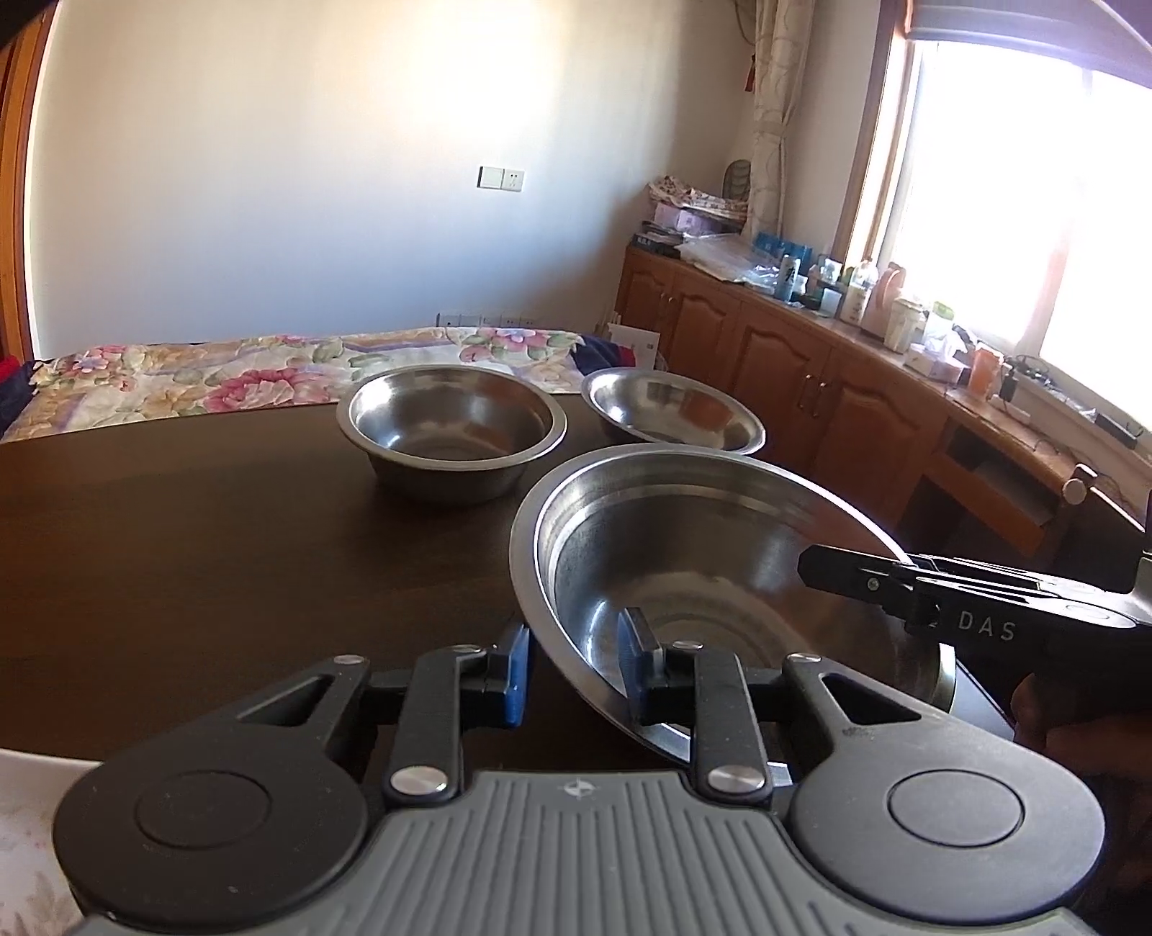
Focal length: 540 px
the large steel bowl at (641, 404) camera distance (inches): 15.8
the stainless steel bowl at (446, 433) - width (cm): 11.7
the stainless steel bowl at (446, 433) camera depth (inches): 13.6
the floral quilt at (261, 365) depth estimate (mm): 1000
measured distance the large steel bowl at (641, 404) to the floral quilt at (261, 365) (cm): 98.1
